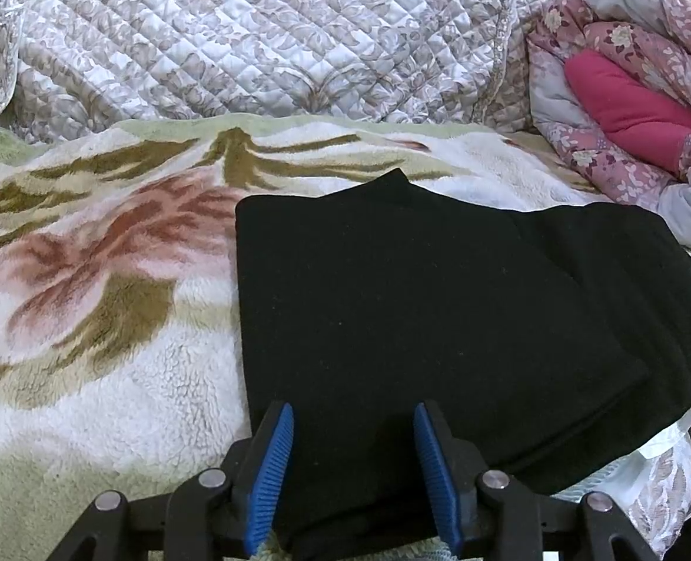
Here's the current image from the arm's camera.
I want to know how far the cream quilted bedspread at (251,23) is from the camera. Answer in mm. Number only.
394
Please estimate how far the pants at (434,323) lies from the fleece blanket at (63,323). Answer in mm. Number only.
193
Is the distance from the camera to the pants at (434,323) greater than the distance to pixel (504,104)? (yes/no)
No.
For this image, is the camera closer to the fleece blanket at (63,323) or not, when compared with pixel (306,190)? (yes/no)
Yes.
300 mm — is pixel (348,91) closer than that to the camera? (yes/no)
No.
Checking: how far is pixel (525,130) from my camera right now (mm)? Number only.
575
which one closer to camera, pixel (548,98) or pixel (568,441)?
pixel (568,441)
